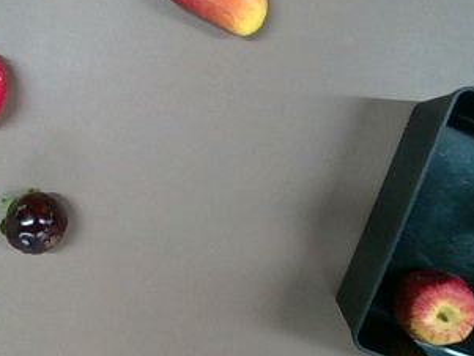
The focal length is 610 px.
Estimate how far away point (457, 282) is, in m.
0.563
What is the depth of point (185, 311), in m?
0.632
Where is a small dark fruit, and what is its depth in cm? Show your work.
Position in the image: (33, 226)
Edge pixels: (4, 217), (65, 226)
Size in pixels = sqrt((65 - 4)^2 + (226 - 217)^2) = 62 px
Real size: about 5.8 cm
Depth = focal length * real size / size in pixels = 610 * 5.8 / 62 = 57.1 cm
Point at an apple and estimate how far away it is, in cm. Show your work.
Position in the image: (435, 306)
Edge pixels: (436, 270), (436, 344)
Size in pixels = 344 - 270 = 74 px
Real size: about 6.8 cm
Depth = focal length * real size / size in pixels = 610 * 6.8 / 74 = 56.1 cm
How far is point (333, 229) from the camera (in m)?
0.618
